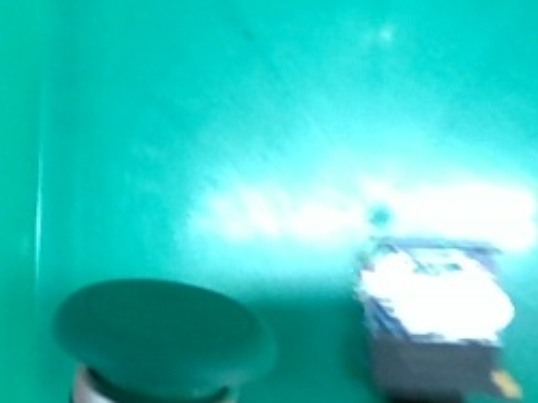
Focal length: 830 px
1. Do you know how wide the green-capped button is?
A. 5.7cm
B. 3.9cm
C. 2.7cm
B.
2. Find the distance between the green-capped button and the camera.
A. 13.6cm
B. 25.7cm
A.
